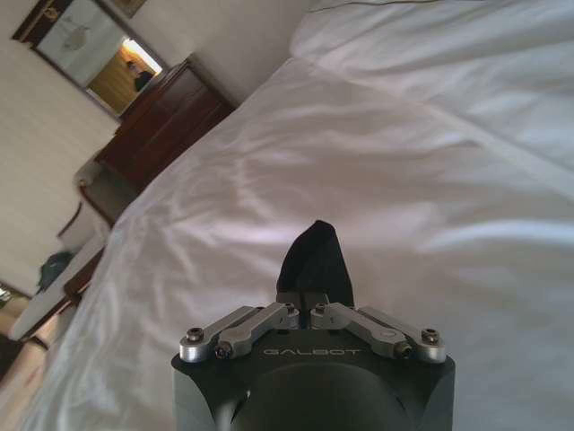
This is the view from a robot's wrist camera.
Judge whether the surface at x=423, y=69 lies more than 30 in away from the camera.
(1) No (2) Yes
(1)
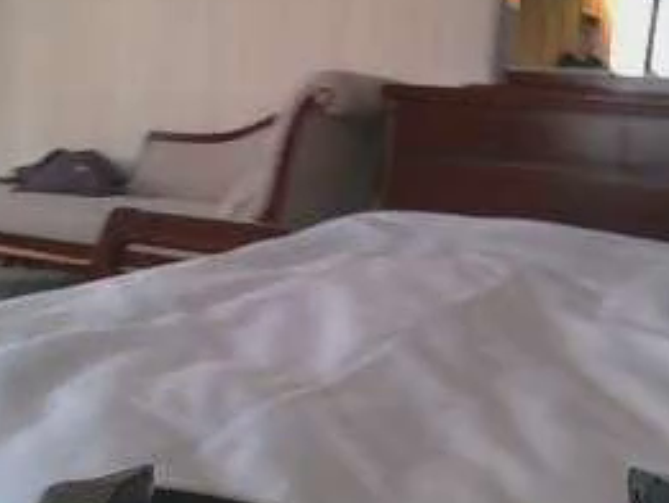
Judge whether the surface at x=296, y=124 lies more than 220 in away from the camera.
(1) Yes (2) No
(2)
